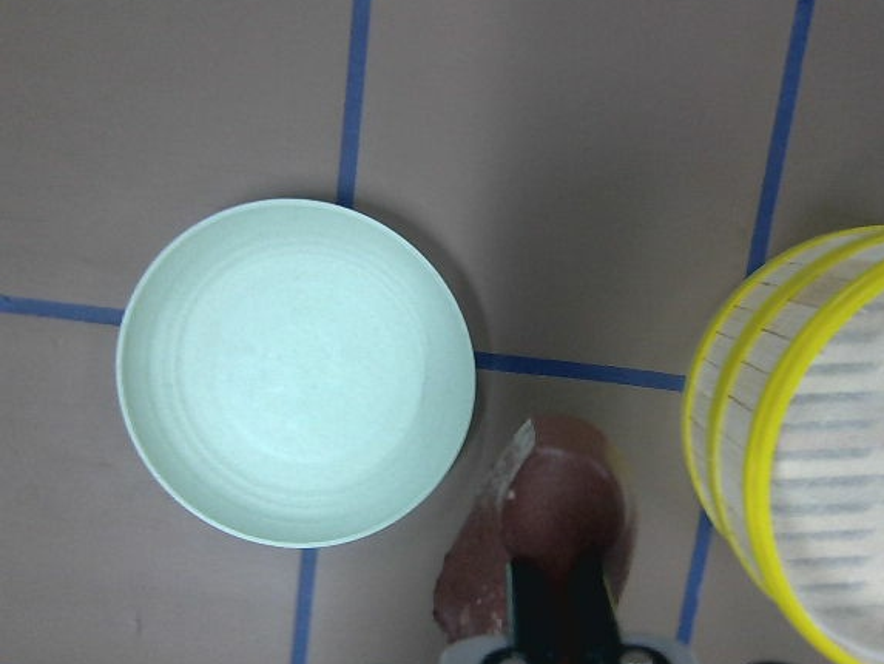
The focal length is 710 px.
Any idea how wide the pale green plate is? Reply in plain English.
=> About 20.0 centimetres.
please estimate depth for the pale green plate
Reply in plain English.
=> It's 42.5 centimetres away.
